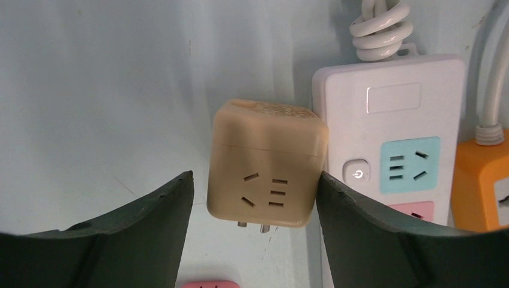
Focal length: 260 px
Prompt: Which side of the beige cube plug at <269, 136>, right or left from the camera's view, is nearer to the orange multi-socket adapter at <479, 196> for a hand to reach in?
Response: right

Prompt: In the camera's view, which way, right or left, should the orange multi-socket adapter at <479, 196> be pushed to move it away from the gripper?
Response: right

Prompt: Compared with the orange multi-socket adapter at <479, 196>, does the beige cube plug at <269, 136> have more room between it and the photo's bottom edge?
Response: yes

